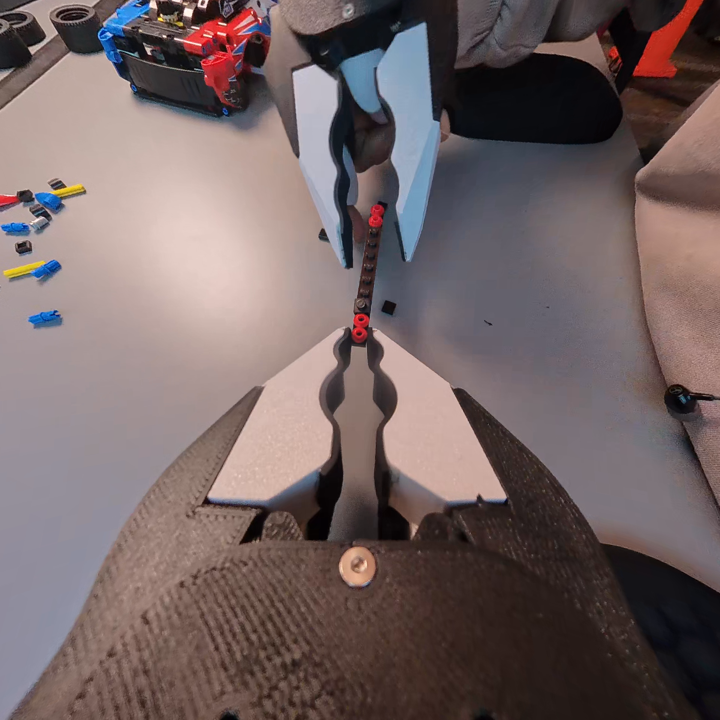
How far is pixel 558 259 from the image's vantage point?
22.5cm

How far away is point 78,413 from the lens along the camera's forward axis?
0.16 meters

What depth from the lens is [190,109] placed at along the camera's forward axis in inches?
11.07

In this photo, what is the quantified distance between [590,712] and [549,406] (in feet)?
0.53

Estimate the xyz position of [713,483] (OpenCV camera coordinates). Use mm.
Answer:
(184, 64, 157)

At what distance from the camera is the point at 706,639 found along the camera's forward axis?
0.12 meters

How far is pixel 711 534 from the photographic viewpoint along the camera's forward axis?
15.1 centimetres

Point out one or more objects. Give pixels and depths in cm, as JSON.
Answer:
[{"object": "black lego strip", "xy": [367, 272], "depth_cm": 16.3}, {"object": "grey worktop", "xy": [195, 272], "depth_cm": 20.6}]

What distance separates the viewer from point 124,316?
19.0 centimetres

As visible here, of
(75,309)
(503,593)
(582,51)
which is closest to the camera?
(503,593)

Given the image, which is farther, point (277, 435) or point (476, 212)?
point (476, 212)

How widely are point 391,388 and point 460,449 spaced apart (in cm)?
2.9

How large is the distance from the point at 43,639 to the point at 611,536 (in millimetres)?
258

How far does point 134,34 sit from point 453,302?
33.7cm

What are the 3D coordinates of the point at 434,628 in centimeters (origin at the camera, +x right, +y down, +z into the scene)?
(1.1, 3.9, 4.4)

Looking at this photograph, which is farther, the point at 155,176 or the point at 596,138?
the point at 596,138

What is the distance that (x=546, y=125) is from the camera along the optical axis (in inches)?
10.78

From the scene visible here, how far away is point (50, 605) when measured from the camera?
13.0 cm
